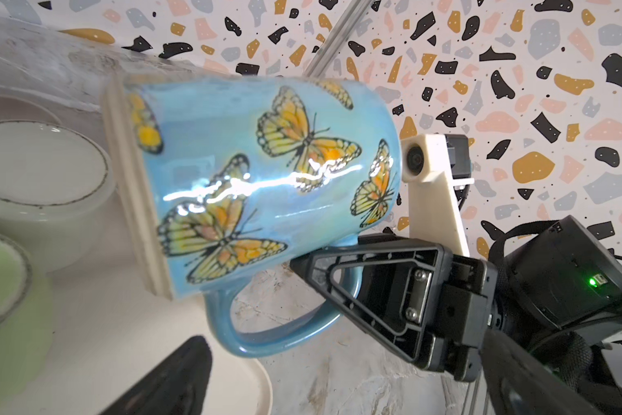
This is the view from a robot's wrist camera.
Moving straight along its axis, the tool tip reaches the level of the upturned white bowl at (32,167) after 10.6 centimetres.
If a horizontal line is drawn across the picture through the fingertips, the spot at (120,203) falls above it.
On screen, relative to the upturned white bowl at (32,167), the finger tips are lower.
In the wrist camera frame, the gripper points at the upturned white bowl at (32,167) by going up.
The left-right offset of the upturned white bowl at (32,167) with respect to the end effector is 20.8 centimetres left.
